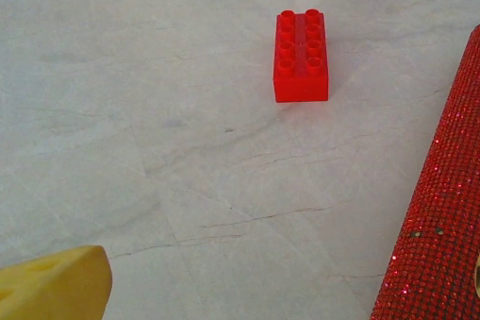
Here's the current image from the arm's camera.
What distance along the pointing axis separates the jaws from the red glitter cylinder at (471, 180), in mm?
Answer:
52 millimeters
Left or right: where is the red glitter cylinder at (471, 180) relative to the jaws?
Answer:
Right
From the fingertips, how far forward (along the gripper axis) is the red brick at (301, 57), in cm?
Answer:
14.8 centimeters
